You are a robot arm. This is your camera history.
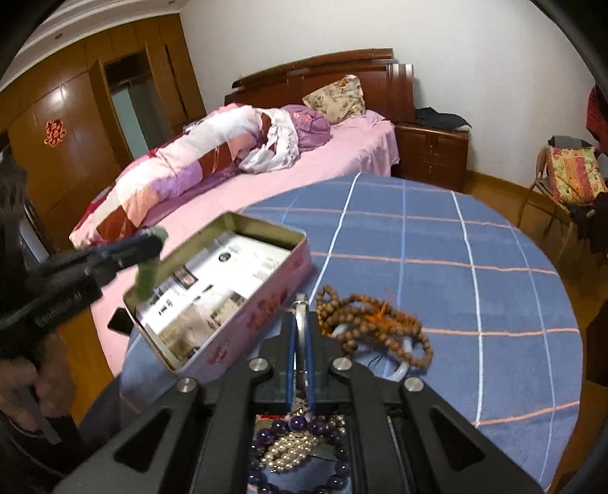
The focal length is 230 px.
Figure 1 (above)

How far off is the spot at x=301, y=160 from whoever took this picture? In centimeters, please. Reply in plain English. The spot at x=301, y=160 sits about 102.9 cm away.
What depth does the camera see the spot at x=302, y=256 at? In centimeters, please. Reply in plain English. Maybe 25.7 cm.
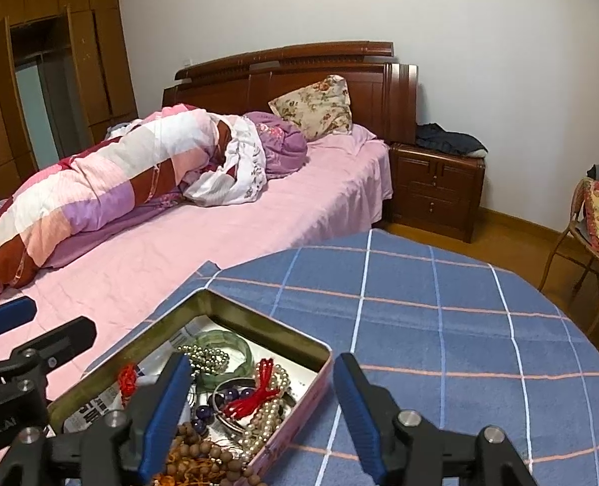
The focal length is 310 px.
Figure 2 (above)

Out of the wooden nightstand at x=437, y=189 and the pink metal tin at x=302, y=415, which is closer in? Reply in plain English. It looks like the pink metal tin is nearer.
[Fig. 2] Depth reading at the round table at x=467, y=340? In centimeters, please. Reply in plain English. It's 27.8 cm away.
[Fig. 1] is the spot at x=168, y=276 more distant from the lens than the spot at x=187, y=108 No
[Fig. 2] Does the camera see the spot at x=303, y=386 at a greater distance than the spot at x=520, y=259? No
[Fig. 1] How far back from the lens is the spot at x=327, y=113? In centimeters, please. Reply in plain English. That's 142.5 cm.
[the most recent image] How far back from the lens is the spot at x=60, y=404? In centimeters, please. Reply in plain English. Depth: 16.5 cm.
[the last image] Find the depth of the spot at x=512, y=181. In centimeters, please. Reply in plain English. It's 164.5 cm away.
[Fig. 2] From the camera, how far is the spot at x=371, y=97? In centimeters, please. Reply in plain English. 164.0 cm from the camera.
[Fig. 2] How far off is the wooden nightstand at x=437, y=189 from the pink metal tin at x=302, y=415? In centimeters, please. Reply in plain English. Straight line: 161.5 cm.
